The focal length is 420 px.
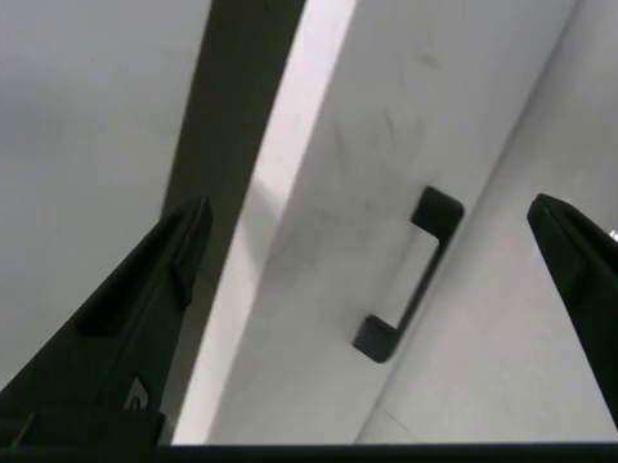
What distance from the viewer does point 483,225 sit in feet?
1.887

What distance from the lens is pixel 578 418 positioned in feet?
1.718

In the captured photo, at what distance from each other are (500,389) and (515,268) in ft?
0.583

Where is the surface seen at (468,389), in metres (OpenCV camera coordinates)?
(0.238, 0.235, 0.609)

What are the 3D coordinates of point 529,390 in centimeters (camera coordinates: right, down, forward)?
(30.6, 22.0, 55.7)

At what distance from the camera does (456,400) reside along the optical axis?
62.1 centimetres

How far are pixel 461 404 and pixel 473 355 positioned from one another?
81 mm

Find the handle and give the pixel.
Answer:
(425,286)

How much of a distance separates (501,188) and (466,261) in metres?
0.113

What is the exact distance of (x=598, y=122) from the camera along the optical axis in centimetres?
49.1

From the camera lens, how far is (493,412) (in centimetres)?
58.8

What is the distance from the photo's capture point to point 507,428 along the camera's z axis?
1.898 ft

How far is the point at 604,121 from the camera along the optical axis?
487mm

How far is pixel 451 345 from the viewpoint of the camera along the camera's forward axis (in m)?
0.618
